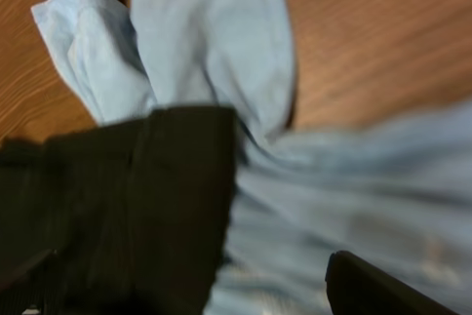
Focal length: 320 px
What sign is the white garment at column 389, row 192's horizontal offset from centre if leftward counts as positive, positive or negative? Format: JSON
Answer: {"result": "negative"}
If the white garment at column 389, row 192 were pushed to the right in the image, would it end up nearer the photo's centre? Format: JSON
Answer: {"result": "no"}
